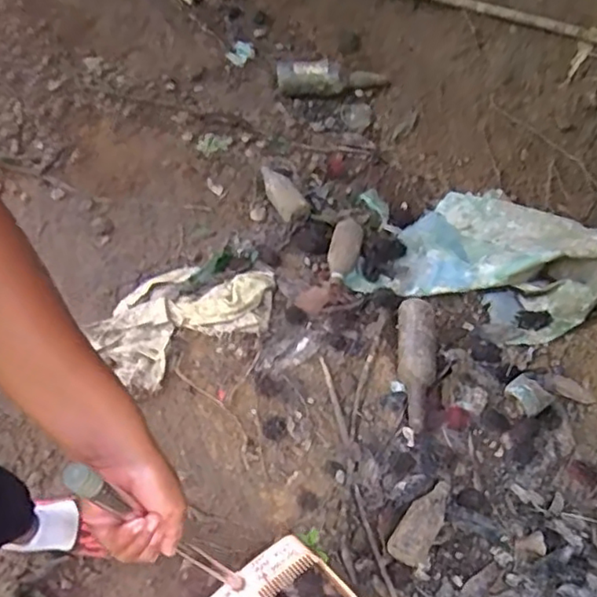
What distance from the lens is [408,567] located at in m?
1.093

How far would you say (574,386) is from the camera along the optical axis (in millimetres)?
1255

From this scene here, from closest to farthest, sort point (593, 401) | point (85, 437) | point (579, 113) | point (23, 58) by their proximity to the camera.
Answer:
point (85, 437), point (593, 401), point (579, 113), point (23, 58)

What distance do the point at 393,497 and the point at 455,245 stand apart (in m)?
0.641

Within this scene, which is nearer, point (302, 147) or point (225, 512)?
point (225, 512)

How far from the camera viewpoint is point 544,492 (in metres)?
1.150

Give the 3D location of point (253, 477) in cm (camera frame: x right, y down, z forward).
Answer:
(-8.8, 36.3, 124.2)

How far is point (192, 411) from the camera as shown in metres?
1.366

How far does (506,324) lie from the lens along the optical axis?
1.387 meters

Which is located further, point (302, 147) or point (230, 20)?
point (230, 20)

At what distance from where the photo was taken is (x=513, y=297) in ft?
4.636

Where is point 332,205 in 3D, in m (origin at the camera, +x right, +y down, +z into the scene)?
(0.096, -0.223, 1.641)

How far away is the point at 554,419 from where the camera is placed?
4.067ft

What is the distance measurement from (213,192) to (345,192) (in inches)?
13.24

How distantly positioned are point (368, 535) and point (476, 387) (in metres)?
0.402

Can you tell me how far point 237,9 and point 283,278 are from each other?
3.751 feet

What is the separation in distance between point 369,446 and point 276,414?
20.9cm

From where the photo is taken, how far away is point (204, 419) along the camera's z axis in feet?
4.398

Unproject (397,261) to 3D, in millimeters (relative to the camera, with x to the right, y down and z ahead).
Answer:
(243, -83, 1522)

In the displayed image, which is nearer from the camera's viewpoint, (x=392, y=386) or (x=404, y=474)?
(x=404, y=474)

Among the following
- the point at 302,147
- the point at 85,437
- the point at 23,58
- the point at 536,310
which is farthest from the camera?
the point at 23,58

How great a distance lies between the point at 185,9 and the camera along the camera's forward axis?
88.13 inches

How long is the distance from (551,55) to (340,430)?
111.4 centimetres
